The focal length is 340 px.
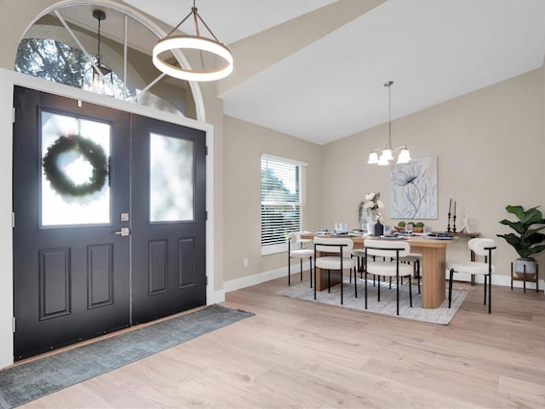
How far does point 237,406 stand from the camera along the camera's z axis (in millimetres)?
2107

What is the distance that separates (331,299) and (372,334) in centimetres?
130

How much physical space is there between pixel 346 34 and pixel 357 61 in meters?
0.61

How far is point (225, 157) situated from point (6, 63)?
9.15 feet

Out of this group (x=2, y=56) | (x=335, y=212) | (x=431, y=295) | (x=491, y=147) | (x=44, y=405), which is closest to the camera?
(x=44, y=405)

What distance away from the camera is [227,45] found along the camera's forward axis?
4.33m

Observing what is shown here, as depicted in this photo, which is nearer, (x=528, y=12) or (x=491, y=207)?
(x=528, y=12)

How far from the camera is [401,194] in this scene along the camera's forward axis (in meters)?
6.23

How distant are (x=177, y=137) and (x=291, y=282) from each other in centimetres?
297

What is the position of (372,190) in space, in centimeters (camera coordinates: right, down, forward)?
(194, -27, 659)

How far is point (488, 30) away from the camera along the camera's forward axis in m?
3.86

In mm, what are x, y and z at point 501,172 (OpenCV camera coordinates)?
(3569, -501, 5310)

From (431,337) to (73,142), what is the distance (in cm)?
374

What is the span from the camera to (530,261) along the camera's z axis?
475cm

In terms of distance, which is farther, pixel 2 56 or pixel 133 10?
pixel 133 10

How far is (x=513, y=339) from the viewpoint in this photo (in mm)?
3116

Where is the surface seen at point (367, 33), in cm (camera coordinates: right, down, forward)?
(101, -181, 361)

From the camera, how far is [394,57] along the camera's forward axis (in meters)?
4.15

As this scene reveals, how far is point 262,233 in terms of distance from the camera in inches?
227

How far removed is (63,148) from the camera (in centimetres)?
304

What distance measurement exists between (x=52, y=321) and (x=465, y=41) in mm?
5190

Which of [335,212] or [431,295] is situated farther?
[335,212]

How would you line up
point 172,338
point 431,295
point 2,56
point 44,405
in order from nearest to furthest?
point 44,405 < point 2,56 < point 172,338 < point 431,295
